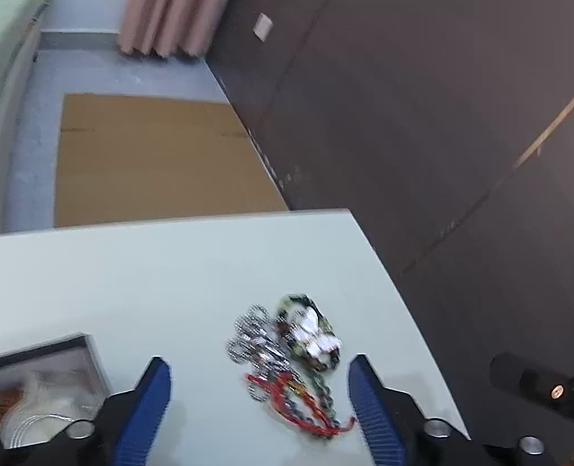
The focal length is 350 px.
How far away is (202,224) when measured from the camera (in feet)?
1.00

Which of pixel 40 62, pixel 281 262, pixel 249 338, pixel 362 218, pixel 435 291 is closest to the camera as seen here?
pixel 249 338

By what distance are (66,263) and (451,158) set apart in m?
0.70

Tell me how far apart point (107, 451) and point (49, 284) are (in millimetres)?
186

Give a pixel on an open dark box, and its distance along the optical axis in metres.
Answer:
[32, 420], 0.125 metres

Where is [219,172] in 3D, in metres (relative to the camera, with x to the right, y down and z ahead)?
(-0.210, -0.194, 1.076)

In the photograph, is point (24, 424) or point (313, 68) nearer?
point (24, 424)

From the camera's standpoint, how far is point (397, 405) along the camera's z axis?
0.268 ft

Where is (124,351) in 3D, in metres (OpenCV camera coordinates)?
(-0.108, 0.077, 0.202)

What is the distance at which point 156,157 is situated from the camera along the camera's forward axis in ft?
3.28

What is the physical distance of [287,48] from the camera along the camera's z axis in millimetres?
1077

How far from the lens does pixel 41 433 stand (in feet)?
0.41

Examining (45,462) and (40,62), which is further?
(40,62)

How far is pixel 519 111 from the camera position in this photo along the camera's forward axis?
1.727 ft

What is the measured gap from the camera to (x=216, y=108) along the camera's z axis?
1339 mm

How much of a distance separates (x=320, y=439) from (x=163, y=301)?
0.16 m

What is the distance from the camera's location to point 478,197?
0.62m

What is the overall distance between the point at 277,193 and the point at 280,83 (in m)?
0.39
